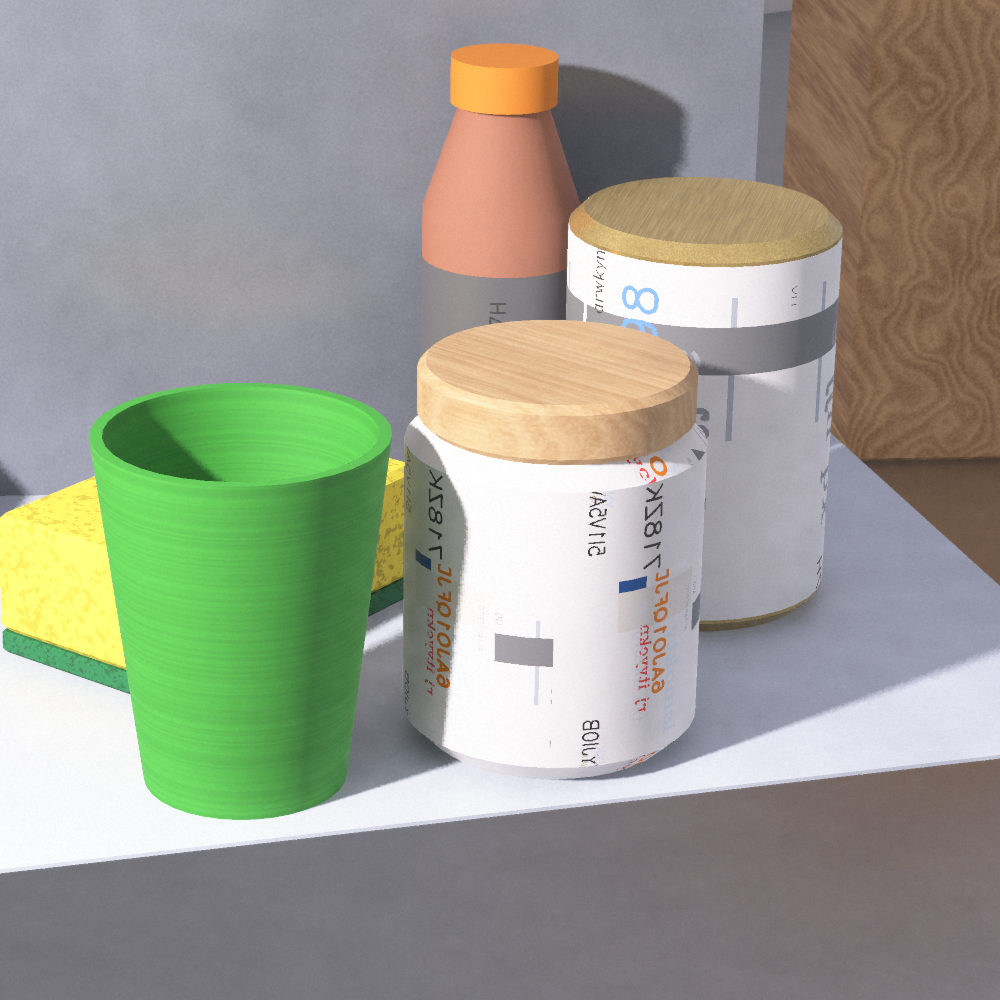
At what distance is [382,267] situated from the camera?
2.994ft

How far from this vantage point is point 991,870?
2.418 metres

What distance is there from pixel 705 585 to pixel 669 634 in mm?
85

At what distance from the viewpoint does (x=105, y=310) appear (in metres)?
0.910

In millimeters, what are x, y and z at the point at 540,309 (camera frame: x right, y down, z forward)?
(11, -53, 864)

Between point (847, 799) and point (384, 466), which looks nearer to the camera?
point (384, 466)

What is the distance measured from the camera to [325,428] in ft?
2.466

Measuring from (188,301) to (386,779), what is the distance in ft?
0.691

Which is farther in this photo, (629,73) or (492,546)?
(629,73)

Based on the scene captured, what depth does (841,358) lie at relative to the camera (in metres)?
3.271

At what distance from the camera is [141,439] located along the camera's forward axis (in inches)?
29.33

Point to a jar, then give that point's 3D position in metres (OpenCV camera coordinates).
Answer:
(553, 547), at (0.013, 0.011, 0.729)

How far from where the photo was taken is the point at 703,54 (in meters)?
0.898

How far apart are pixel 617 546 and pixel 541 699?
1.68 inches

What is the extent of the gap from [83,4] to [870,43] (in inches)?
90.66

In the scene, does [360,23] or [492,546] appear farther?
[360,23]

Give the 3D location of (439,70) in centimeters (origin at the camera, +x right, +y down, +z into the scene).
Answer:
(-1.8, -12.4, 89.3)

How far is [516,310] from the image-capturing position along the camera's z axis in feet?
2.825
